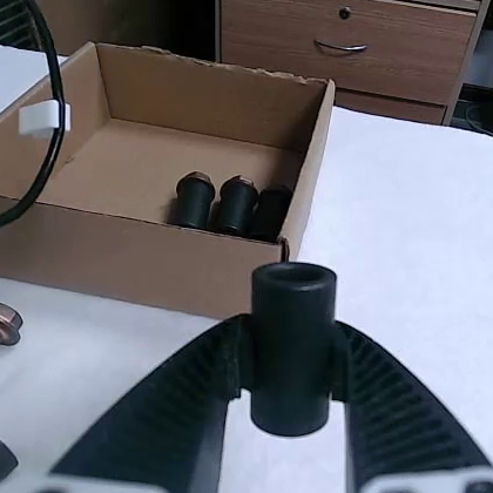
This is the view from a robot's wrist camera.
Q: What would a ruler say the black sleeve at (292, 308) is, lengthwise?
A: 1.7 inches
